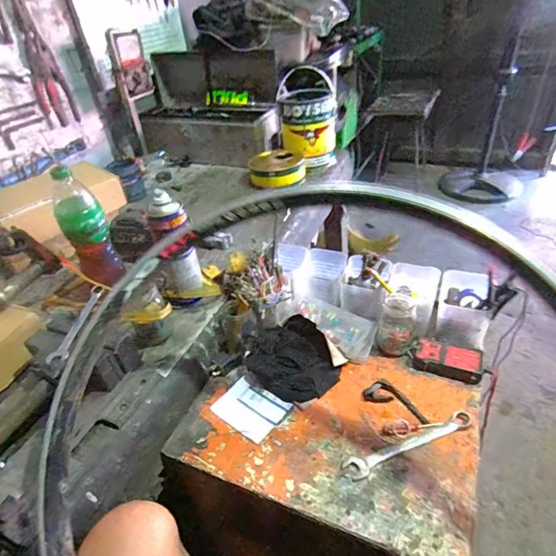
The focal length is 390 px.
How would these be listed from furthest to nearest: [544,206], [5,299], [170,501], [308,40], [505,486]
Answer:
1. [544,206]
2. [308,40]
3. [505,486]
4. [170,501]
5. [5,299]

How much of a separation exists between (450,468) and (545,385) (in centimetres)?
83.1

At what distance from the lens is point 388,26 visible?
2.11 meters

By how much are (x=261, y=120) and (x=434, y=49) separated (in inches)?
58.23

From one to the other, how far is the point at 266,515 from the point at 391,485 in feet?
1.40

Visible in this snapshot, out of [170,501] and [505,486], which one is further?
[505,486]

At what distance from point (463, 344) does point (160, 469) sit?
1.800 ft

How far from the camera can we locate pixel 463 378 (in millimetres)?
642

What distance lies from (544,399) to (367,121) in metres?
1.56

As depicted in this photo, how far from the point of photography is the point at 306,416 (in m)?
0.62

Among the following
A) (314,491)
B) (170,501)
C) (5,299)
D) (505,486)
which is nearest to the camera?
(314,491)

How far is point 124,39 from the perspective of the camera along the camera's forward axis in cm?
107.3

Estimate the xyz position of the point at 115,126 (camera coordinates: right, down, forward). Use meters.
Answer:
(-0.561, -0.524, 1.343)

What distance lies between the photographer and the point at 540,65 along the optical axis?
184.1 cm

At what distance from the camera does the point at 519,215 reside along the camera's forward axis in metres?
1.86

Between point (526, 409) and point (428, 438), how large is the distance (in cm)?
75.0

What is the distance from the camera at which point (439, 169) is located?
7.136 feet

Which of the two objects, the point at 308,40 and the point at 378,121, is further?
the point at 378,121

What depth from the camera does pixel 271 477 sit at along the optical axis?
54.9cm

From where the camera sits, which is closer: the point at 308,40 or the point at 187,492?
the point at 187,492

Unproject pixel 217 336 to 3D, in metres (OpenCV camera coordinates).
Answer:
(-0.113, 0.109, 0.720)

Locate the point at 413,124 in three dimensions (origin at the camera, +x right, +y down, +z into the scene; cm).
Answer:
(71.8, -80.8, 204.8)

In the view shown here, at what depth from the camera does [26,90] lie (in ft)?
3.25
